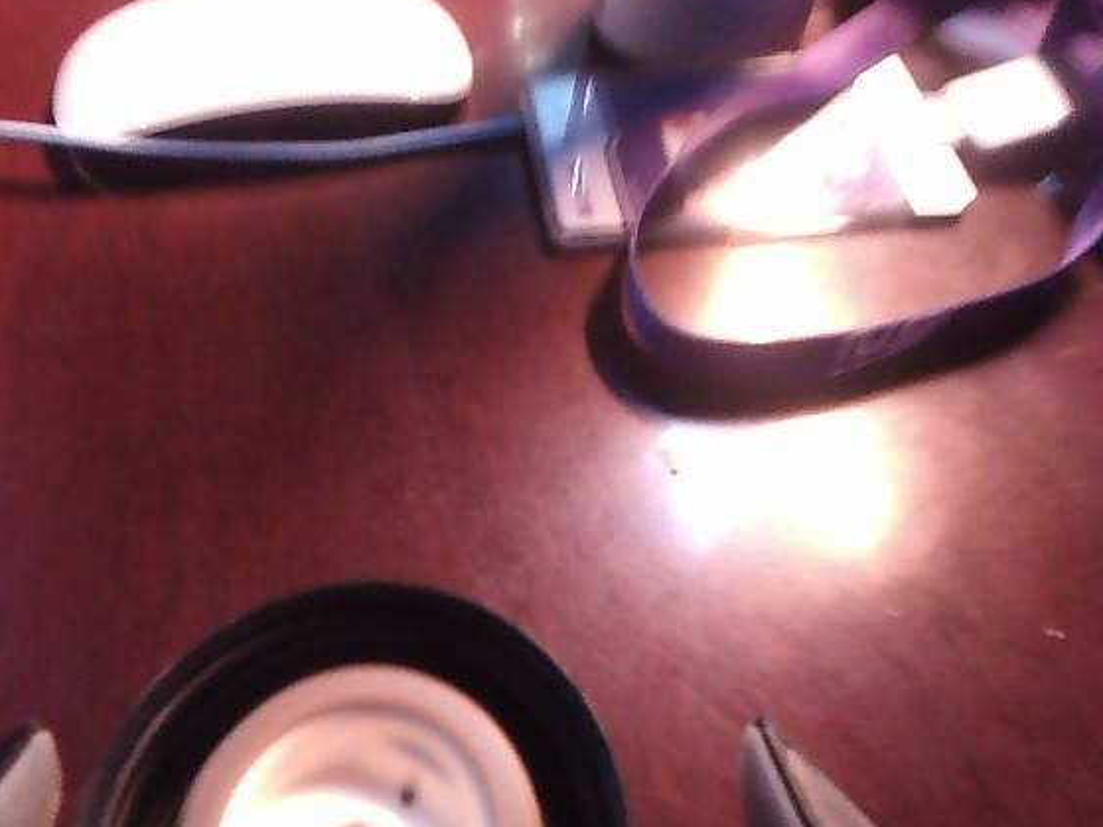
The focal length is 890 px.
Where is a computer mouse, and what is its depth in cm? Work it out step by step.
Pixel: (263, 54)
Edge pixels: (65, 56), (470, 52)
Span in the image = √((470 − 65)² + (56 − 52)²) = 405 px
Physical span ≈ 11.4 cm
Distance from the camera = focal length × physical span ÷ span in the image = 890 × 11.4 ÷ 405 = 25.1 cm
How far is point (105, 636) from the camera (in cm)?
15.5
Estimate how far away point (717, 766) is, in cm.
14.2
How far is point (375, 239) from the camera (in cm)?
21.9
